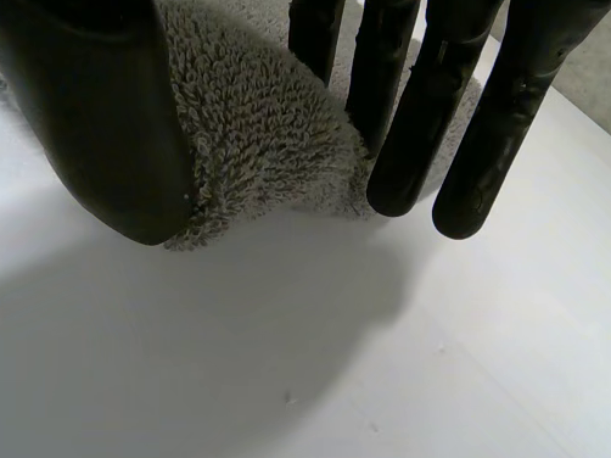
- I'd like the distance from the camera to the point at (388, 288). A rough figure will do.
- The point at (388, 288) lies at roughly 16 cm from the camera.
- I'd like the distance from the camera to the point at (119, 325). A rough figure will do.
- The point at (119, 325) lies at roughly 11 cm from the camera.
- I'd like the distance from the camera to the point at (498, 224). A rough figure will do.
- The point at (498, 224) lies at roughly 24 cm from the camera.
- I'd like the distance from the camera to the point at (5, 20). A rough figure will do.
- The point at (5, 20) lies at roughly 5 cm from the camera.
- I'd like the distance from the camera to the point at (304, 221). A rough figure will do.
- The point at (304, 221) lies at roughly 16 cm from the camera.
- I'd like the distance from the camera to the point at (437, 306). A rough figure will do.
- The point at (437, 306) lies at roughly 17 cm from the camera.
